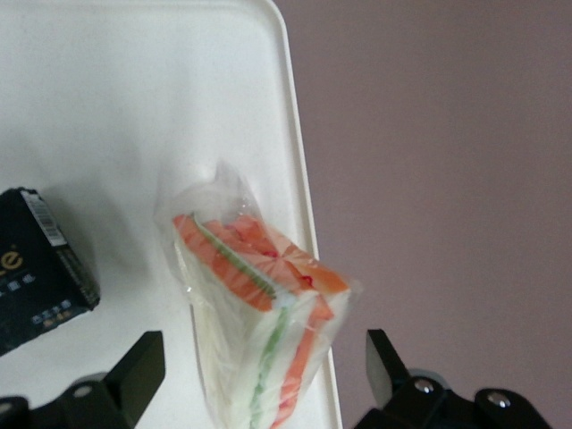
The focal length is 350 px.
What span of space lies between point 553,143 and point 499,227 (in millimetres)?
95

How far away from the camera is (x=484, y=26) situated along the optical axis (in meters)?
0.28

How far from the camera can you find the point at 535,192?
0.964 ft

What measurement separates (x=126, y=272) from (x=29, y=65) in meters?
0.13

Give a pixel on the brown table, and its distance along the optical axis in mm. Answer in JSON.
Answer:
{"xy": [447, 179], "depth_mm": 270}

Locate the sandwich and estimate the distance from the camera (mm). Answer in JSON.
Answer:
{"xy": [256, 304], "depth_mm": 132}

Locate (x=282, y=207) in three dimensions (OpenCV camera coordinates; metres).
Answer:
(-0.005, -0.005, 0.234)

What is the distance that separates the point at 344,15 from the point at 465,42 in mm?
106

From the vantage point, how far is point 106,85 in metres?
0.21

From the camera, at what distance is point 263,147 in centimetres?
23.1

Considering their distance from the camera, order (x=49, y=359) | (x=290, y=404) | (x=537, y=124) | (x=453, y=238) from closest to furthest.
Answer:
(x=290, y=404)
(x=49, y=359)
(x=453, y=238)
(x=537, y=124)

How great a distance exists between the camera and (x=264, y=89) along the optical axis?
0.758 feet

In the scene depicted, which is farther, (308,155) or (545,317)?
(545,317)

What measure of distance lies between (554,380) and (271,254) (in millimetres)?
304

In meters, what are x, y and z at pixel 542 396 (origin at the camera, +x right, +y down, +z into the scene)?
(0.219, 0.157, 0.296)

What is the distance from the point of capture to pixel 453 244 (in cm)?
27.1

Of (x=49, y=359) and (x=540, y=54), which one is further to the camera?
(x=540, y=54)

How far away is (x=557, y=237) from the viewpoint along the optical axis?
0.985 feet

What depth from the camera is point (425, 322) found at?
10.42 inches

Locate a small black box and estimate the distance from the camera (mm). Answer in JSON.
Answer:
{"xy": [40, 268], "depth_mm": 171}
